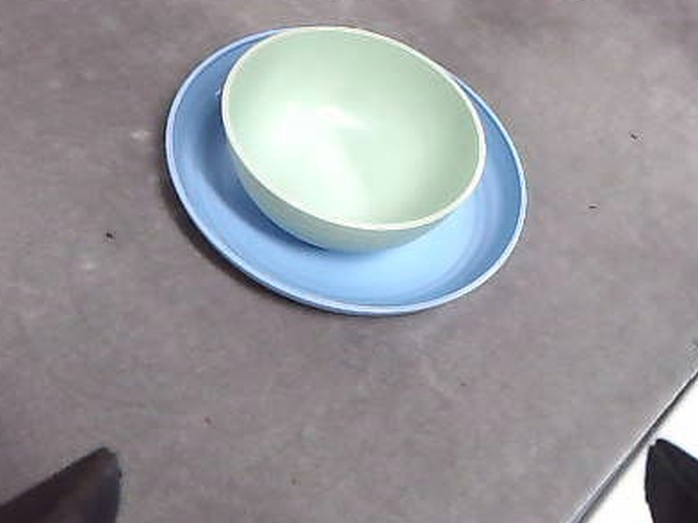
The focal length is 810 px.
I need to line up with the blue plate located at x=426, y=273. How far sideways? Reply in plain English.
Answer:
The side-to-side move that centers the gripper on the blue plate located at x=426, y=273 is 0.8 inches right.
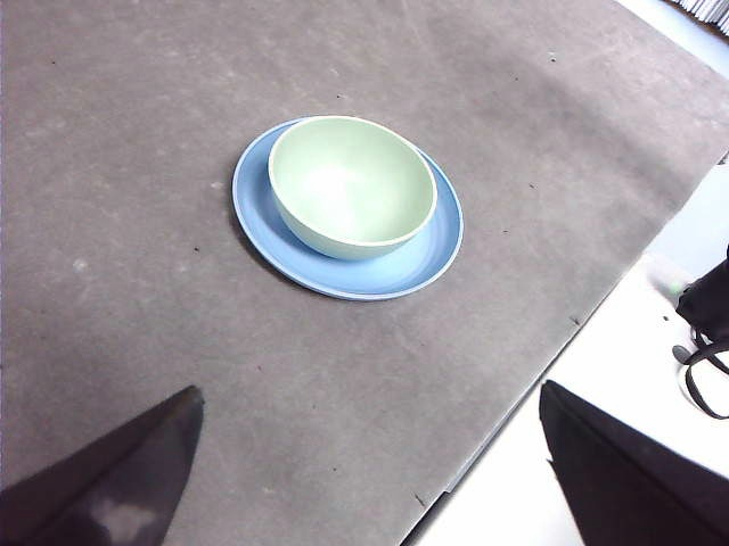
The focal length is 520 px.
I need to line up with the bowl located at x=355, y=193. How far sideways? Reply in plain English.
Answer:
The side-to-side move that centers the gripper on the bowl located at x=355, y=193 is 0.7 inches left.
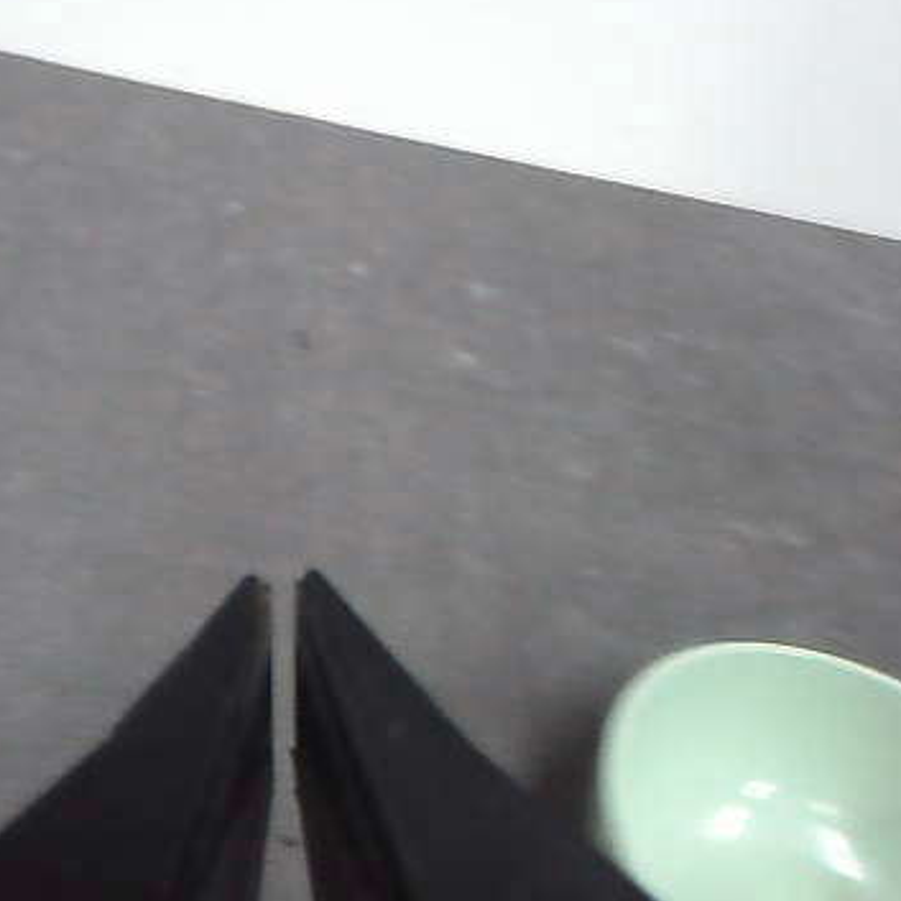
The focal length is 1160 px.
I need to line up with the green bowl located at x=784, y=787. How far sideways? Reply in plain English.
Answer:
The side-to-side move that centers the gripper on the green bowl located at x=784, y=787 is 5.3 inches right.
